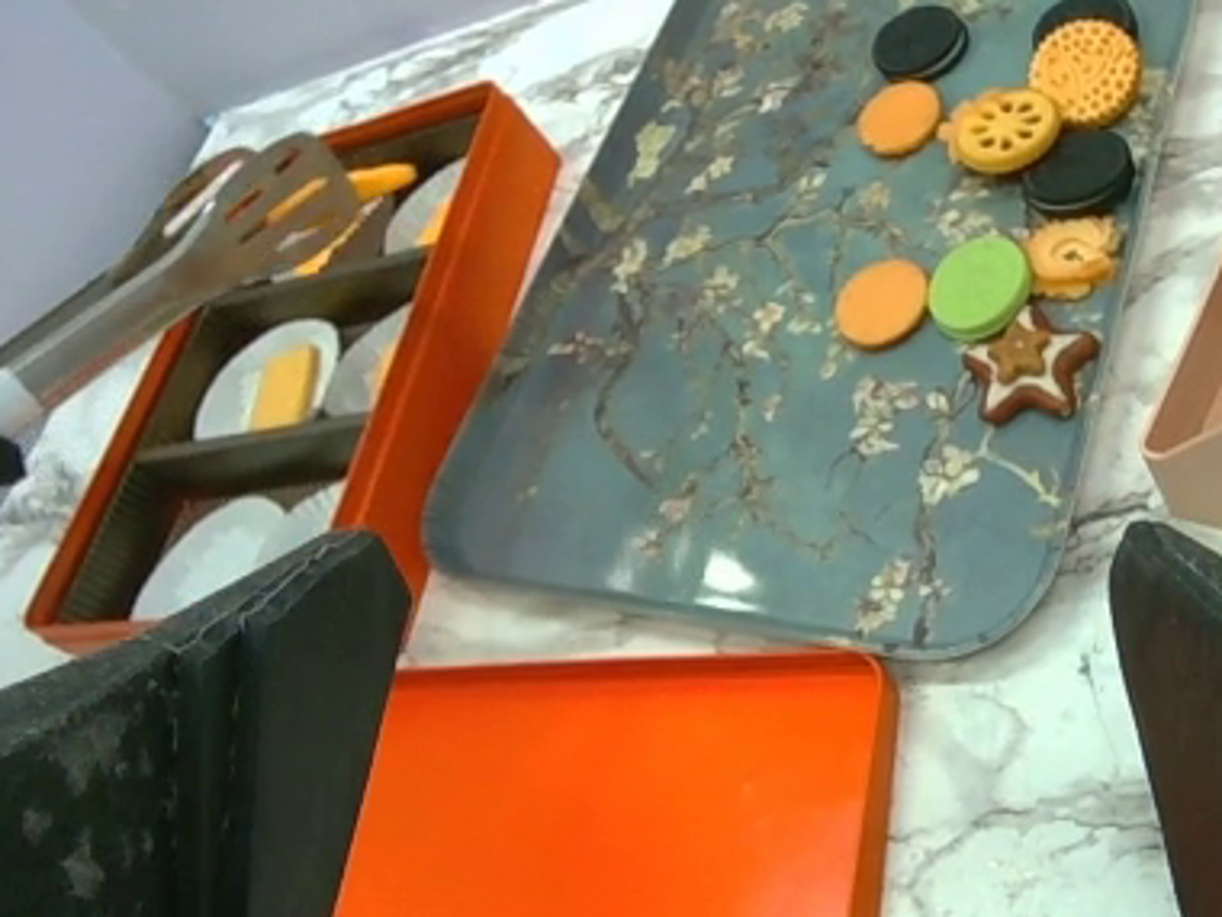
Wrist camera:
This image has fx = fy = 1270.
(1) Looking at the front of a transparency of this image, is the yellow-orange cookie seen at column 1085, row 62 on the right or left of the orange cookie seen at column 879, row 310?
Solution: Right.
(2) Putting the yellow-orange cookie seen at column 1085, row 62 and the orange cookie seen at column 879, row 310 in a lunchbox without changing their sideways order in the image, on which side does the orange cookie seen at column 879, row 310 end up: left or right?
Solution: Left.
